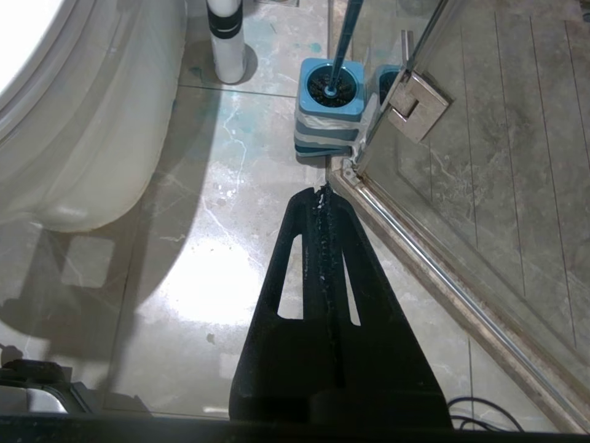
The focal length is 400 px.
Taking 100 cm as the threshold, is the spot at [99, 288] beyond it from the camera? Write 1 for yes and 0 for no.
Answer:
0
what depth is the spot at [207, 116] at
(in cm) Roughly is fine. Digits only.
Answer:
78
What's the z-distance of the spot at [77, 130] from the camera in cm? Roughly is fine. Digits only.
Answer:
38
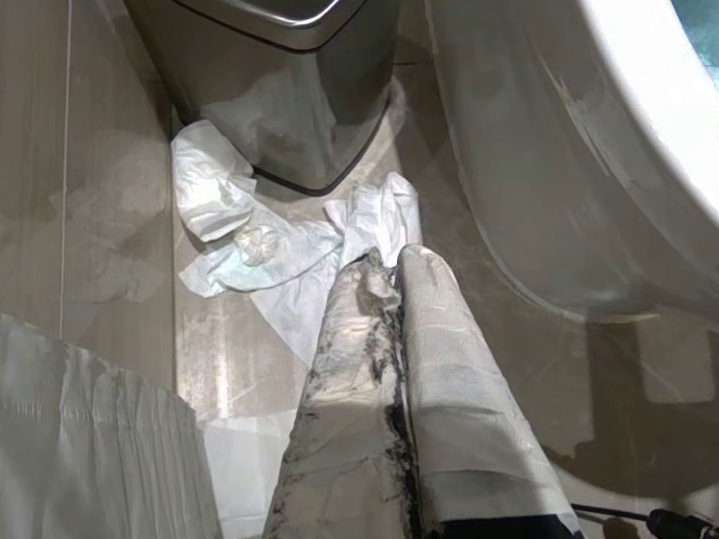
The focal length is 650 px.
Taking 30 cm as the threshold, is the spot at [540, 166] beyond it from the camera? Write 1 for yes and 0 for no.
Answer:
1
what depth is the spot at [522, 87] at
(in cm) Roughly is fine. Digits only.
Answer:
50
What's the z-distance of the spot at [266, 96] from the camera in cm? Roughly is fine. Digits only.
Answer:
57
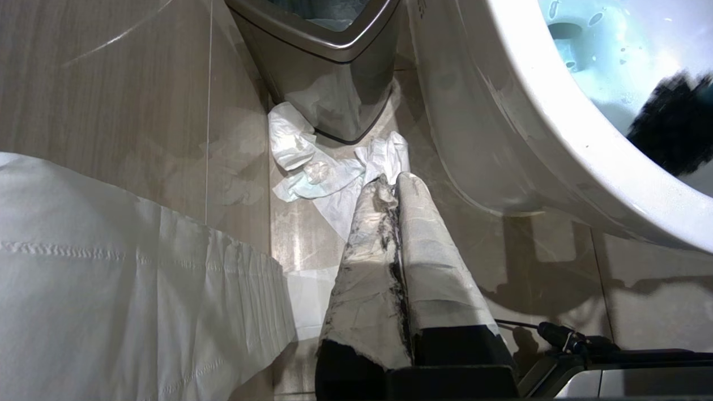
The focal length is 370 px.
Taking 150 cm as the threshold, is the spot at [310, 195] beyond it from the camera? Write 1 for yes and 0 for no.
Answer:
0
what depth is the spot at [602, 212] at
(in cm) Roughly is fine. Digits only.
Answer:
30
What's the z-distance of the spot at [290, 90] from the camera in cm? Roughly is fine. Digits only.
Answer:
63
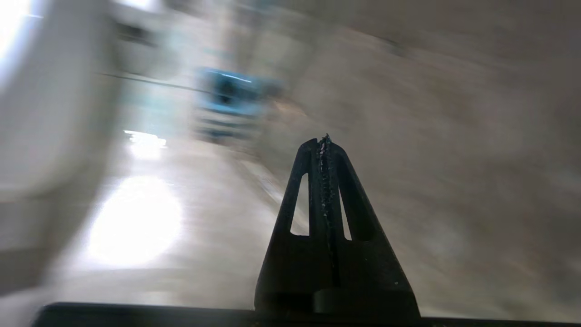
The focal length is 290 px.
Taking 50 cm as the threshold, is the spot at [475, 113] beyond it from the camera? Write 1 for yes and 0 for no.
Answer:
1
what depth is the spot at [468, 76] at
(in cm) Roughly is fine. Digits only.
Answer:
120
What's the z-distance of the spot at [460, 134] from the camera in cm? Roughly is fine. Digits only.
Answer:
108
